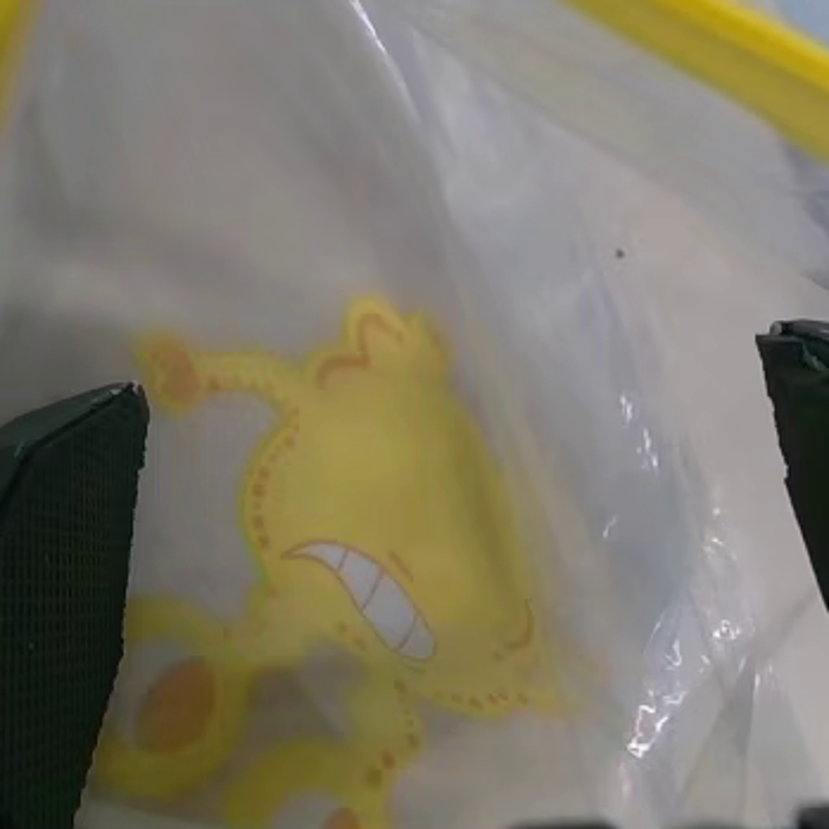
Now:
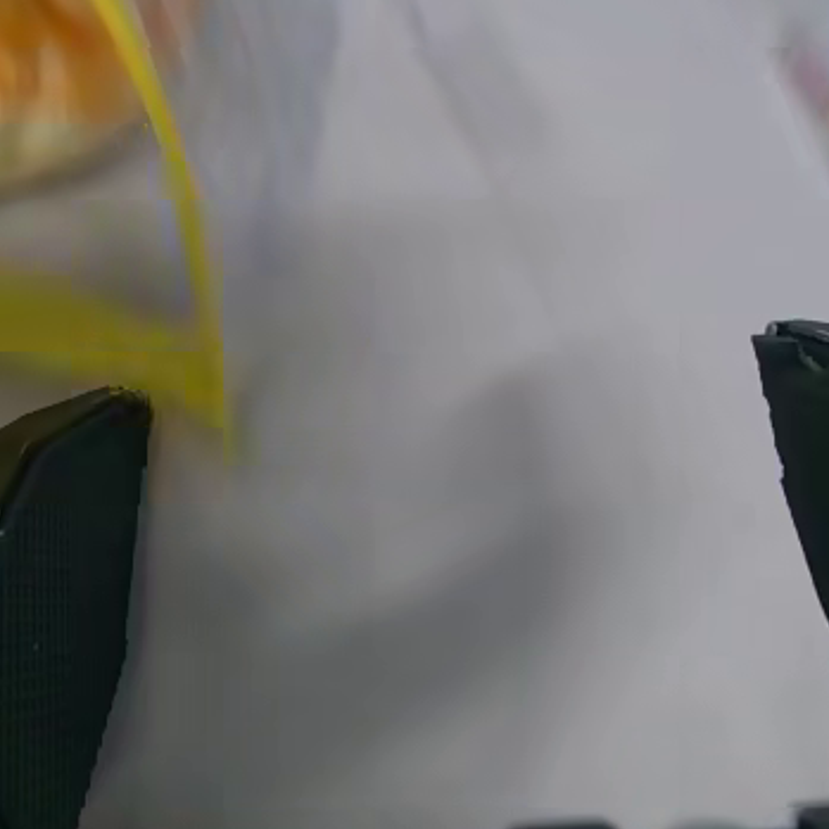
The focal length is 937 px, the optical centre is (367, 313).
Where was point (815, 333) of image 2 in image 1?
on the gripper
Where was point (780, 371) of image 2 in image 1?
on the gripper
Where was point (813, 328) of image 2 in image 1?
on the gripper
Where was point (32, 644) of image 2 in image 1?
on the gripper
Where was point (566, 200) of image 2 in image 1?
out of view
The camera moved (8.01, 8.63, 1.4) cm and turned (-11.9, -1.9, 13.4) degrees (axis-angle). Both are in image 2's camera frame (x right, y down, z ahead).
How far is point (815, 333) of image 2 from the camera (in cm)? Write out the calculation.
In image 1: it moves with the camera, so can't triangulate
Depth ≈ 9.1 cm
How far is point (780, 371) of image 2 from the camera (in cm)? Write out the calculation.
In image 1: it moves with the camera, so can't triangulate
Depth ≈ 9.7 cm
